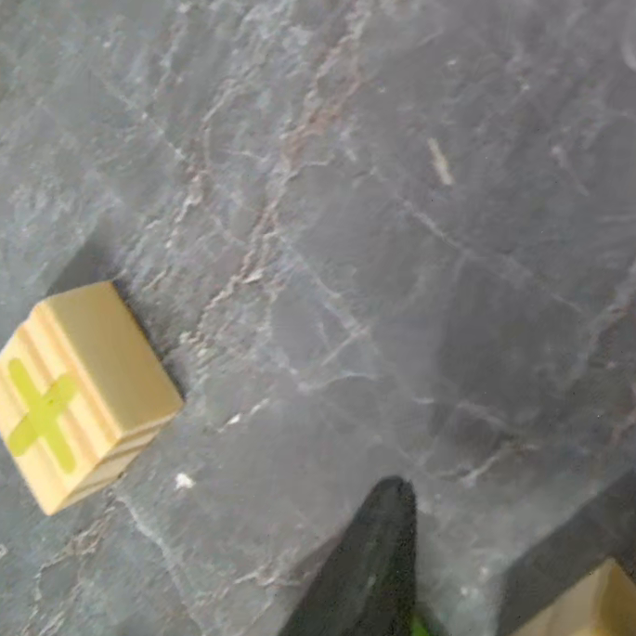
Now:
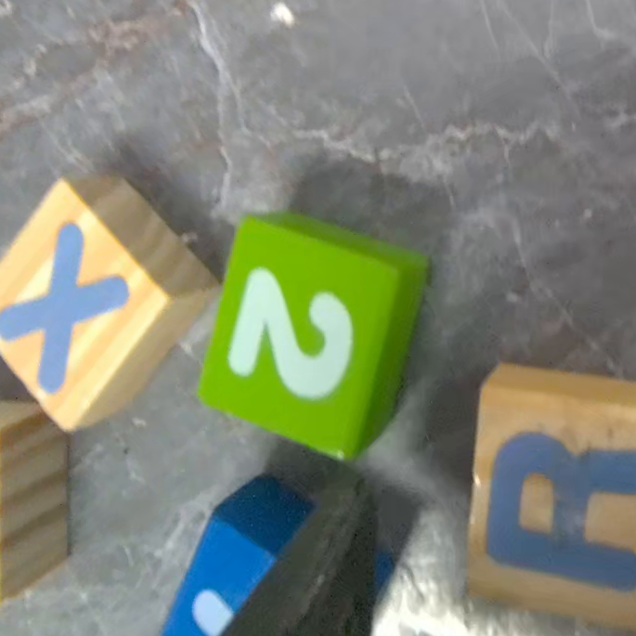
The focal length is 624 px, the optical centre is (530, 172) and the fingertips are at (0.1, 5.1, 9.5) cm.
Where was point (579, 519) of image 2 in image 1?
out of view
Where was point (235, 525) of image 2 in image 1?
out of view
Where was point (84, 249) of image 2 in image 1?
out of view
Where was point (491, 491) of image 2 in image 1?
out of view
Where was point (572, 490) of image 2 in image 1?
out of view
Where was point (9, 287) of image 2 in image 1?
out of view
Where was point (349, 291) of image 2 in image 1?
out of view
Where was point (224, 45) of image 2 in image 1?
[154, 524]
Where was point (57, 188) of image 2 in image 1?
out of view
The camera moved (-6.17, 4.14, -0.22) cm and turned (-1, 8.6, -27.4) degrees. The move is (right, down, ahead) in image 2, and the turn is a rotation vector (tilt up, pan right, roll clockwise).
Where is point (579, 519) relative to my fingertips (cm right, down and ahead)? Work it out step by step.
Match in image 1: out of view, so can't triangulate
Depth ≈ 8.8 cm
Right of the camera ≈ 0.7 cm
Down from the camera ≈ 4.6 cm
Offset = (right, down, depth) − fingertips = (0.7, 4.6, 8.8) − (0.1, 5.1, 9.5) = (0.6, -0.5, -0.7) cm
Between the fingers? yes
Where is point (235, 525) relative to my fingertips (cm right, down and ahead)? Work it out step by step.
Match in image 1: out of view, so can't triangulate
Depth ≈ 10.0 cm
Right of the camera ≈ -4.7 cm
Down from the camera ≈ 5.3 cm
Offset = (right, down, depth) − fingertips = (-4.7, 5.3, 10.0) − (0.1, 5.1, 9.5) = (-4.8, 0.2, 0.5) cm
Between the fingers? maybe
